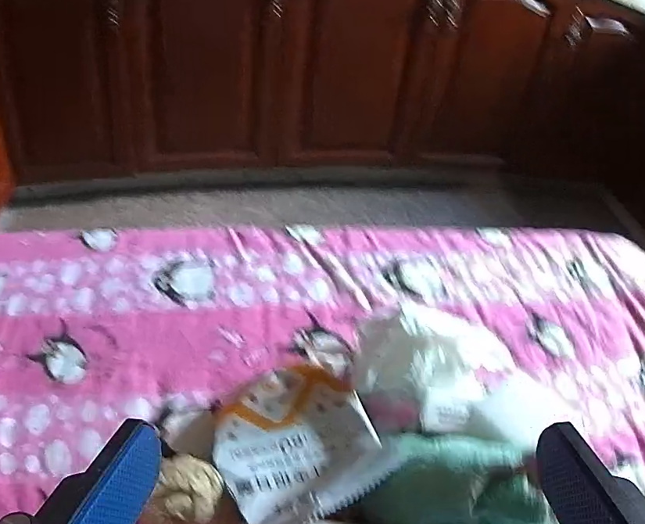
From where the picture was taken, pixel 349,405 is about 25.1 cm away.
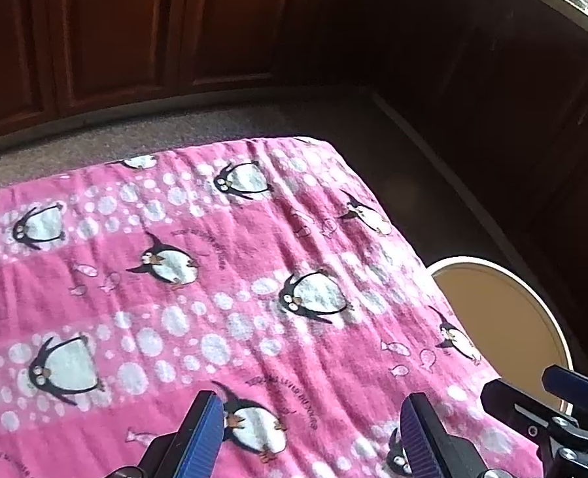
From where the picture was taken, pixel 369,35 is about 139.8 cm away.
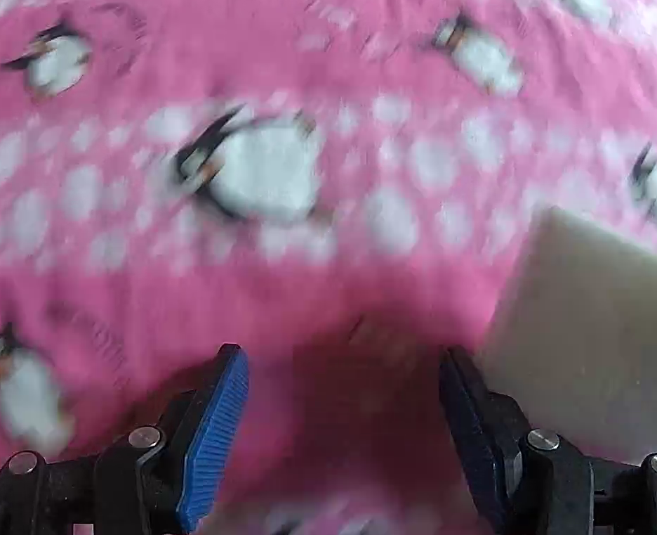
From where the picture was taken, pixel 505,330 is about 10.4 cm away.
